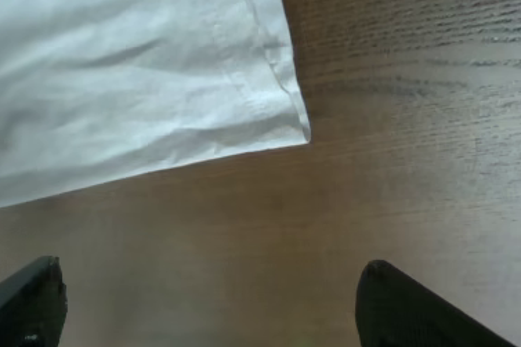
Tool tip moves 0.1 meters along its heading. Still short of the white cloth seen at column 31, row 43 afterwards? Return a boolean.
true

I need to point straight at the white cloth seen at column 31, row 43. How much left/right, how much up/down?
left: 0.086 meters / up: 0.015 meters

